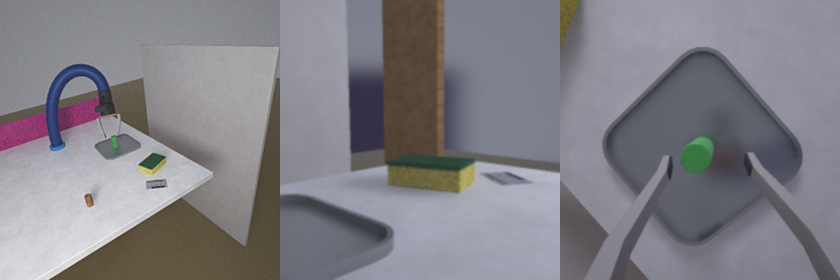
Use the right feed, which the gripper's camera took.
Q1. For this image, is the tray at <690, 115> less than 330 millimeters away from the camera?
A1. Yes

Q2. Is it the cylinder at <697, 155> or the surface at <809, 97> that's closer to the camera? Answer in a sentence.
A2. The cylinder at <697, 155> is in front.

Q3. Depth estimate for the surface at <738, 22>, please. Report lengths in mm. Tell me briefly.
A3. Close to 210 millimeters.

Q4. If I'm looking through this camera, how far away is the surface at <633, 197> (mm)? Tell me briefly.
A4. Approximately 254 millimeters.

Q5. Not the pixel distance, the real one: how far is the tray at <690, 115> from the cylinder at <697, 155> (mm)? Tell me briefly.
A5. Around 80 millimeters.

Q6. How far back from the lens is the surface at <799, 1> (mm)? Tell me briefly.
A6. Looks like 200 millimeters.

